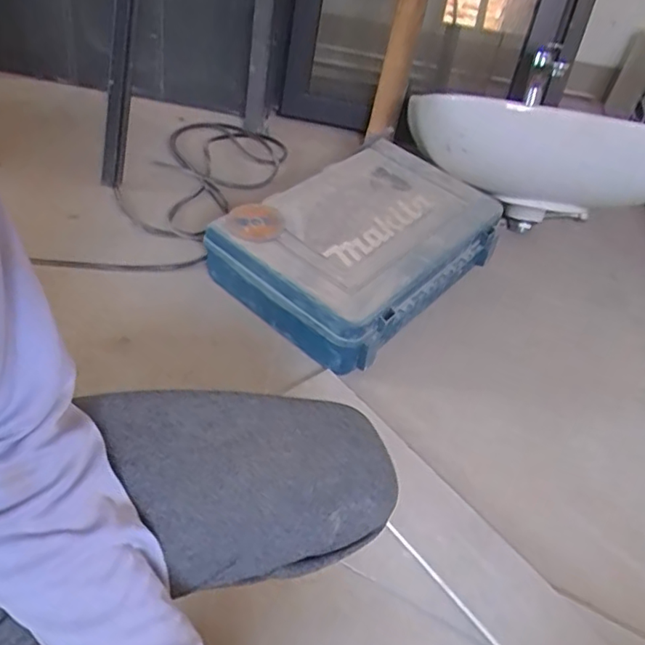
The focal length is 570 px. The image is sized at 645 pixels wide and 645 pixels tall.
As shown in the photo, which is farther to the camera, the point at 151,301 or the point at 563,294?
the point at 563,294

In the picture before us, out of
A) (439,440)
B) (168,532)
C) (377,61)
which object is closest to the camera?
(168,532)

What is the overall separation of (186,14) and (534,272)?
0.818 meters

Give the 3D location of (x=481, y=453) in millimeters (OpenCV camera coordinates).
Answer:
(213, 176, 771)

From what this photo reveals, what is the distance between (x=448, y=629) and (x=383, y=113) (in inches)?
35.54

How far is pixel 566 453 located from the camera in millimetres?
784

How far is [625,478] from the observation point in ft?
2.541

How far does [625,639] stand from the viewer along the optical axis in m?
0.614

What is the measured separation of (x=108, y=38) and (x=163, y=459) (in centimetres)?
102.0

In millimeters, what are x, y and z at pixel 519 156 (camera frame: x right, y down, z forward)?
(318, -268, 927)

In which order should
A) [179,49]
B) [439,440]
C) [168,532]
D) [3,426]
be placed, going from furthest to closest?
1. [179,49]
2. [439,440]
3. [168,532]
4. [3,426]

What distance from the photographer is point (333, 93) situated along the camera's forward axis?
1287 mm

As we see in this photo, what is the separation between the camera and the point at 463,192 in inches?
38.48

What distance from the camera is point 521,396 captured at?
916 mm

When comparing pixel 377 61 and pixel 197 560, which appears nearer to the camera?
pixel 197 560

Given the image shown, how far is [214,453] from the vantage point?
0.396 meters

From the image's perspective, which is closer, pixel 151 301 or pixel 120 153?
pixel 151 301

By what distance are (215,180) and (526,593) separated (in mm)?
821

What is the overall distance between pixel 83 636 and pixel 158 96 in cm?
111.5

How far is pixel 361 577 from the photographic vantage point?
641mm

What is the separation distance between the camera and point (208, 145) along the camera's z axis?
112.0 cm

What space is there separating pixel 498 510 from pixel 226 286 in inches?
19.94

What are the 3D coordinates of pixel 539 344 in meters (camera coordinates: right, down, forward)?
(0.384, 0.039, 1.017)
